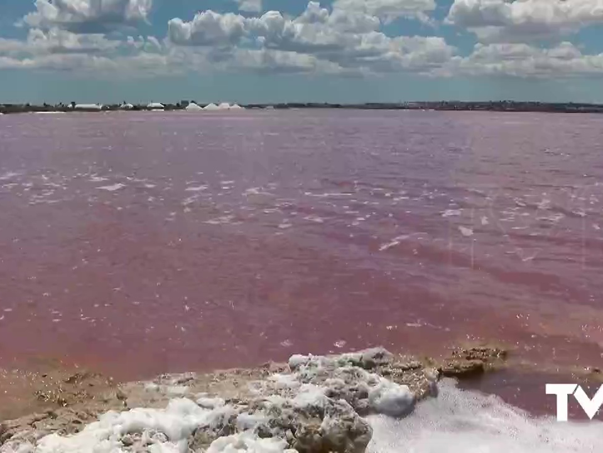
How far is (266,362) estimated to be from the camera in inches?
287

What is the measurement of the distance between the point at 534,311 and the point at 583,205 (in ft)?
30.3

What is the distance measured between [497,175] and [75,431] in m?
20.8

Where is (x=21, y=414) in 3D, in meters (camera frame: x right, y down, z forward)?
(-2.48, 1.66, 5.76)

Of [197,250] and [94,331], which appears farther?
[197,250]

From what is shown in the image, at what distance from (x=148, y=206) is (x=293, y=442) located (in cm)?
1264

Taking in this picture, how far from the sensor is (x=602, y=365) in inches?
290

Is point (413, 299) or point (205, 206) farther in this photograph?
point (205, 206)

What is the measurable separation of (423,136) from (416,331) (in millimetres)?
44275

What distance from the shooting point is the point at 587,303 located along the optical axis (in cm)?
942

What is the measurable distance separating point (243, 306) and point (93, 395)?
326 centimetres

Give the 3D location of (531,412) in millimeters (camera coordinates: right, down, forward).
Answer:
(2113, 1711, 6168)

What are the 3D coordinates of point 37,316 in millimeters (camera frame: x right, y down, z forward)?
(-3485, 1181, 8601)

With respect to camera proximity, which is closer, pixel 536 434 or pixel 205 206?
pixel 536 434

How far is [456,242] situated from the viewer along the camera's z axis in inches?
511

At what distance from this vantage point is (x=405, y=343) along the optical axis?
796cm

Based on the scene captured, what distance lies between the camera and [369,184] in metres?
21.0

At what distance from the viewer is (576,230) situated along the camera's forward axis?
46.3 feet

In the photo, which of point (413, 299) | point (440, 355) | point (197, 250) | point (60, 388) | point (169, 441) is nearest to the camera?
point (169, 441)

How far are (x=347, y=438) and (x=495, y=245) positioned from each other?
837 cm

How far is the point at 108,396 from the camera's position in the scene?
19.6 feet

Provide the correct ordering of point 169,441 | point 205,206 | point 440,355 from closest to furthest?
1. point 169,441
2. point 440,355
3. point 205,206

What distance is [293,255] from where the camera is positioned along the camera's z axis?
1187cm
